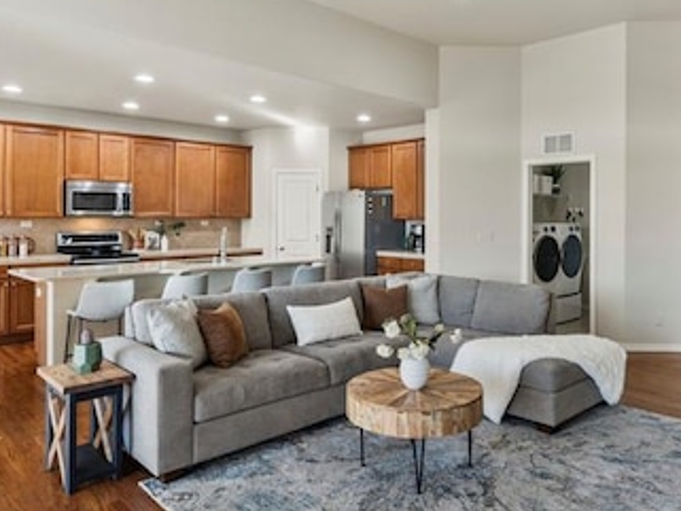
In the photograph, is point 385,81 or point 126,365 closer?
point 126,365

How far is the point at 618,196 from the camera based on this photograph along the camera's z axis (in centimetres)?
567

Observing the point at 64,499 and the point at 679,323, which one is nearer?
the point at 64,499

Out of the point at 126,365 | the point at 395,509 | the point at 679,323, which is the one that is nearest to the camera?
the point at 395,509

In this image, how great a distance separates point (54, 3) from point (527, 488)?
3967 millimetres

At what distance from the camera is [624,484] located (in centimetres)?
301

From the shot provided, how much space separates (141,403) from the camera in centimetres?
329

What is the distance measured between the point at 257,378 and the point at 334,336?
0.94 meters

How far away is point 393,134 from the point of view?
8.12 metres

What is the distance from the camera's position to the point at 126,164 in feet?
25.4

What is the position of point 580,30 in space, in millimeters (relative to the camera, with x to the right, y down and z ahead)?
(2523, -2361, 5748)

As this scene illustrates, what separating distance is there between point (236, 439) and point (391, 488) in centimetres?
96

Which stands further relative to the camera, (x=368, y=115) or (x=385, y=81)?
(x=368, y=115)

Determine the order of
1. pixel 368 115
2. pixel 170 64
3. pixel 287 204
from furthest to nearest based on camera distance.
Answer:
1. pixel 287 204
2. pixel 368 115
3. pixel 170 64

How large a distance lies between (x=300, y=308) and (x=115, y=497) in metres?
1.74

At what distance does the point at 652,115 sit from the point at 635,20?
959mm

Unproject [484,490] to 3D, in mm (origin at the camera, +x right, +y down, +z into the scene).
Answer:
(746, 1186, 2978)

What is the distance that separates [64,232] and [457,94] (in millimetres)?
5122

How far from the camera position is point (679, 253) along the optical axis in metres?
5.64

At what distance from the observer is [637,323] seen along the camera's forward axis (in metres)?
5.73

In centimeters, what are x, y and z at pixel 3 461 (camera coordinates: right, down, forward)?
(-191, 116, 355)

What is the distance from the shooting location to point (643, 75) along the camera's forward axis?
5.51 metres

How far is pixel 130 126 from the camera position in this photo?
7.89 metres
